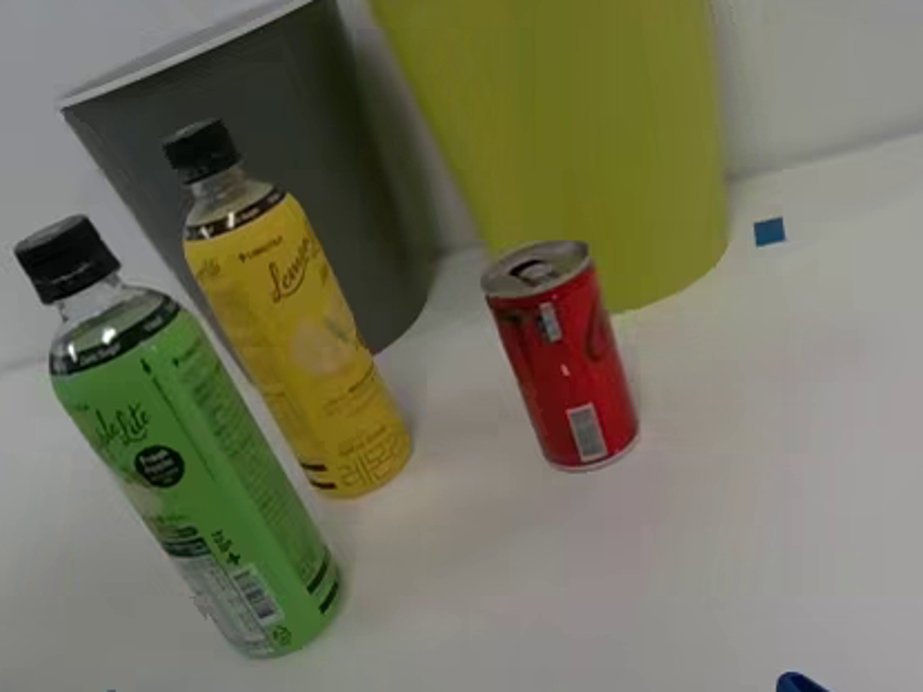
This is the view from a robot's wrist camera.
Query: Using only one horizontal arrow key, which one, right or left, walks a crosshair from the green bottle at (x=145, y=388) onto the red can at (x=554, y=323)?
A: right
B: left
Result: A: right
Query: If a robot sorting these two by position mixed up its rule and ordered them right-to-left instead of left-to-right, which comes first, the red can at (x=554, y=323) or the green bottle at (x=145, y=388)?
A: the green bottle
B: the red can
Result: B: the red can
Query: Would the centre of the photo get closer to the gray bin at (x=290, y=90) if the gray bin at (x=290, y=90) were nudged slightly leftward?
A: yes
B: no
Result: B: no
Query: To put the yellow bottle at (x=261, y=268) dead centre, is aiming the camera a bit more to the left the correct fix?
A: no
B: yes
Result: B: yes
